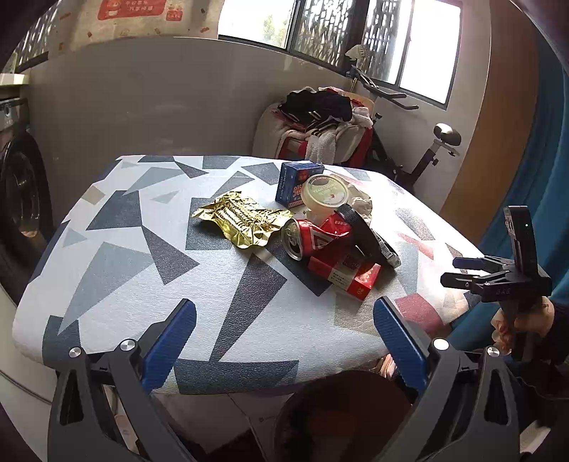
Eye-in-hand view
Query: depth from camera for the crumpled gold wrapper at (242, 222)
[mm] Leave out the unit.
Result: 310
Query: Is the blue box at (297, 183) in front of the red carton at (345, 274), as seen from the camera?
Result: No
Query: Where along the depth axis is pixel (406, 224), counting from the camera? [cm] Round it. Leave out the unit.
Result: 46
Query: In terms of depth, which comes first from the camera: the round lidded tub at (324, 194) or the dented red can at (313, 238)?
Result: dented red can
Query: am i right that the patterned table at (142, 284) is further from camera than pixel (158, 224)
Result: No
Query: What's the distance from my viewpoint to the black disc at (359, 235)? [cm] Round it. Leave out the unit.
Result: 27
